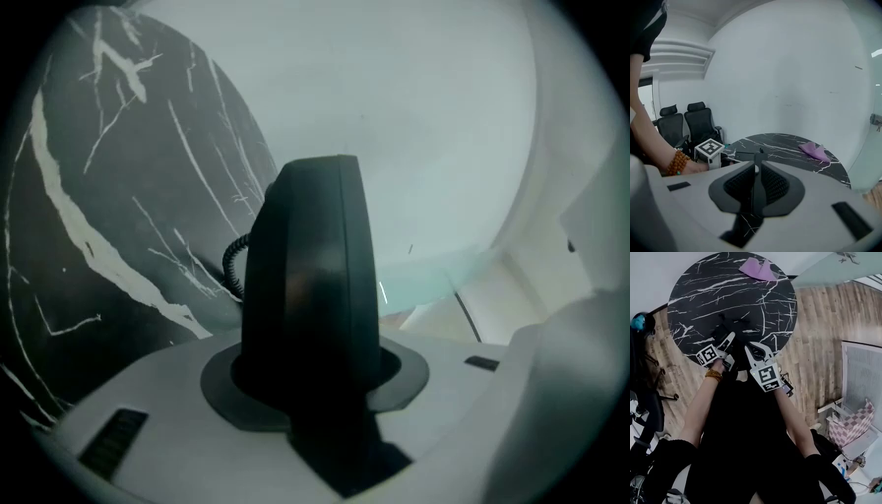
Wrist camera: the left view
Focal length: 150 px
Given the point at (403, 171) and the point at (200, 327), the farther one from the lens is the point at (403, 171).
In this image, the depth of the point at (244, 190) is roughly 27.0 centimetres.
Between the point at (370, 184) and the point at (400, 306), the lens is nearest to the point at (370, 184).
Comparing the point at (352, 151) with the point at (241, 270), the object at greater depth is the point at (352, 151).
